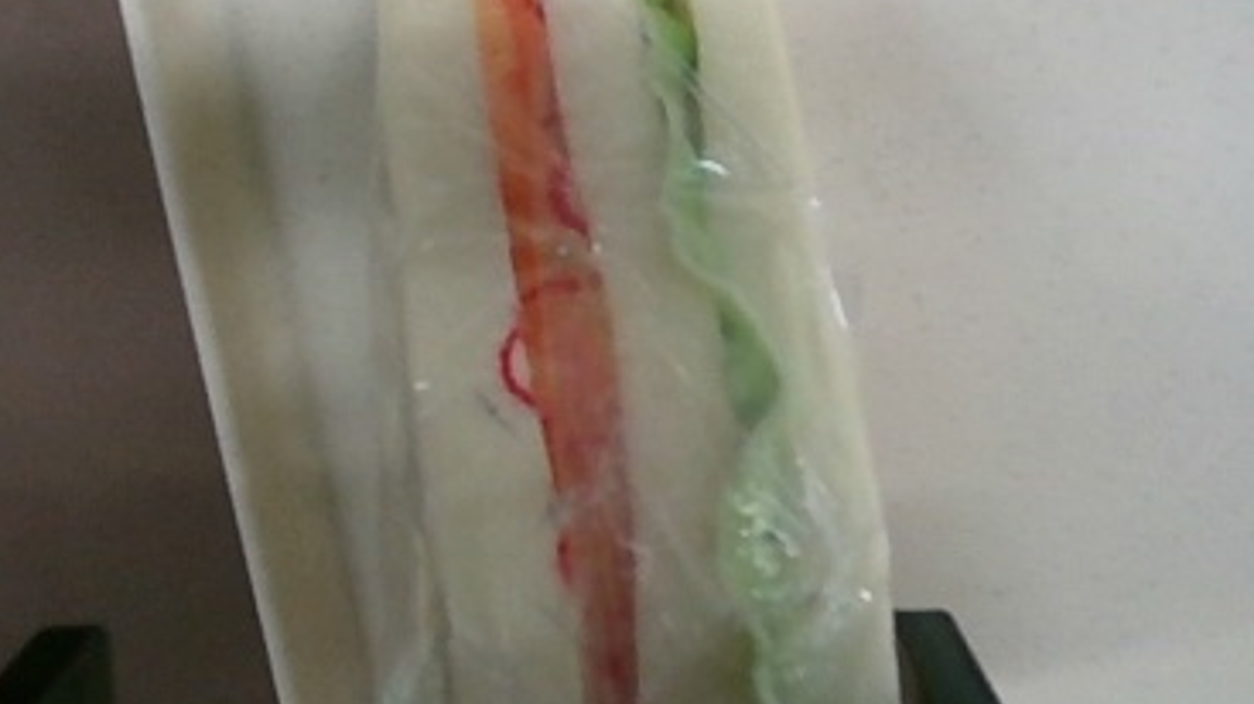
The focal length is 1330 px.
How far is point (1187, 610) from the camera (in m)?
0.217
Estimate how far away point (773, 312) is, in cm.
13.8
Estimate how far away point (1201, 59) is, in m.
0.196
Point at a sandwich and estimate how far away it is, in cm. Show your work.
Position in the image: (647, 490)
Edge pixels: (407, 426), (857, 395)
Span in the image = √((857 − 407)² + (426 − 395)²) = 451 px
Actual span ≈ 4.7 cm
Depth = focal length × actual span ÷ span in the image = 1330 × 4.7 ÷ 451 = 13.9 cm
